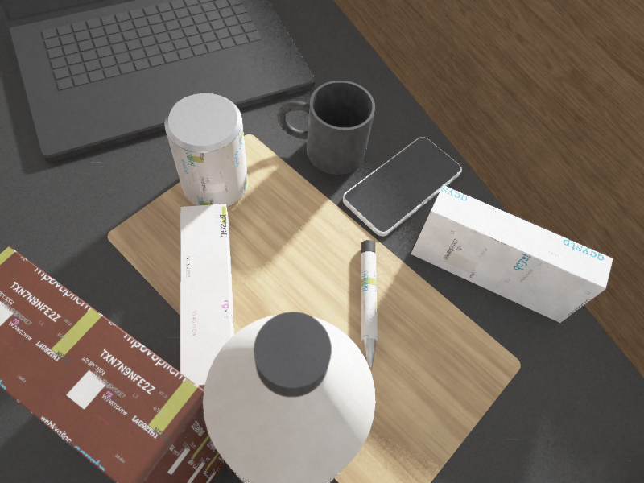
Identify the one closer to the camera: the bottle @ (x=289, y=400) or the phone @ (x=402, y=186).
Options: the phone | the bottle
the bottle
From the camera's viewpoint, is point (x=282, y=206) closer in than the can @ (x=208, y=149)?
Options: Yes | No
No
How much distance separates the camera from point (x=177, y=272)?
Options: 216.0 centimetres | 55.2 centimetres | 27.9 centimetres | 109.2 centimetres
55.2 centimetres
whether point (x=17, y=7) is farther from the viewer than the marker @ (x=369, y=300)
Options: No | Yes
Yes
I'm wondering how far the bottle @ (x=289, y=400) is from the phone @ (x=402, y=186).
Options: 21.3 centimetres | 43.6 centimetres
43.6 centimetres
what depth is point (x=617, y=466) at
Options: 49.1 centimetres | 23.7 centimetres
49.1 centimetres
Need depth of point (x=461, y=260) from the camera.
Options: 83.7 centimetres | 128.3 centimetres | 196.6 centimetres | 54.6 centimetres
54.6 centimetres
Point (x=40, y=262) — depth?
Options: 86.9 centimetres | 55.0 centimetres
55.0 centimetres
